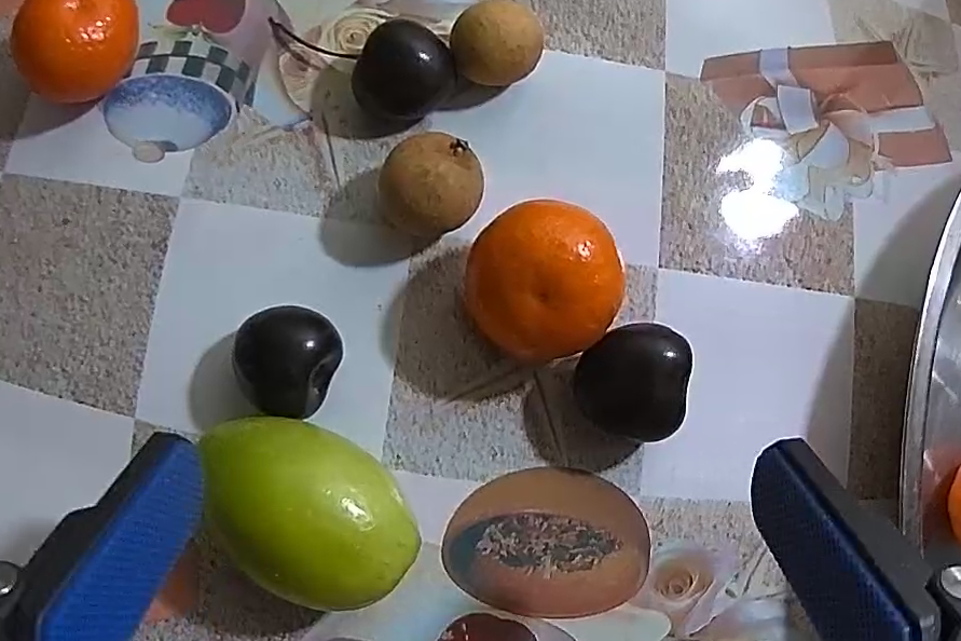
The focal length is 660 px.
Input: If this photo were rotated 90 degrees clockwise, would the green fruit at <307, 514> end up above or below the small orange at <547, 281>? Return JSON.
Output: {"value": "above"}
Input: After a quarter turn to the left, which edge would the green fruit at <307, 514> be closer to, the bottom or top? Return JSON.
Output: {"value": "bottom"}
